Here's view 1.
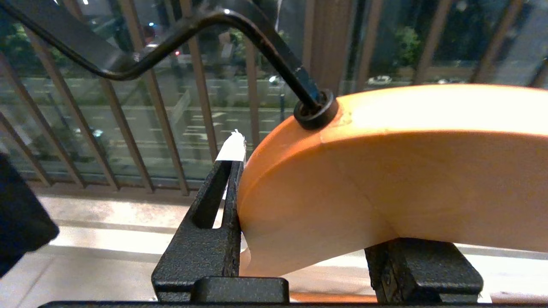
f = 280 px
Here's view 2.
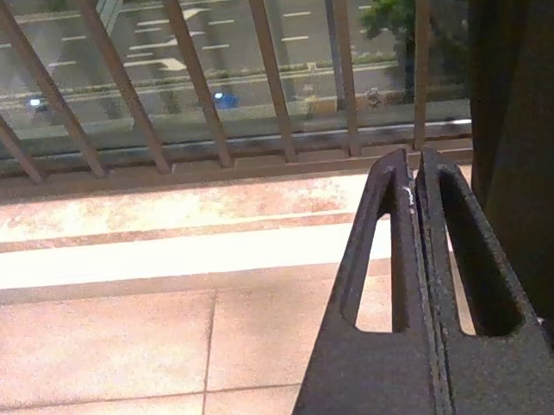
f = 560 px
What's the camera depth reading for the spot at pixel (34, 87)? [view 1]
0.758 meters

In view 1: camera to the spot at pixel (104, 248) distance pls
1.087 meters

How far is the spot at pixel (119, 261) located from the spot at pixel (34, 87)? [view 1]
0.729 meters

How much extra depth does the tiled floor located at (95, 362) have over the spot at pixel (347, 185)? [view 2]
0.186 meters

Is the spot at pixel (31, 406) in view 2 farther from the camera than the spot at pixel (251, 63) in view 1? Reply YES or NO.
YES

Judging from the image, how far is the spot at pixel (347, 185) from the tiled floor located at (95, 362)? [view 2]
0.696 meters

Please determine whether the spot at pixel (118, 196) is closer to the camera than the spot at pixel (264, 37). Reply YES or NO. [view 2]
NO

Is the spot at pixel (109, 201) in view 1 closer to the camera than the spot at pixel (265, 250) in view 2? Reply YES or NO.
YES

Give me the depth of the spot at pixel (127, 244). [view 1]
1.065 meters

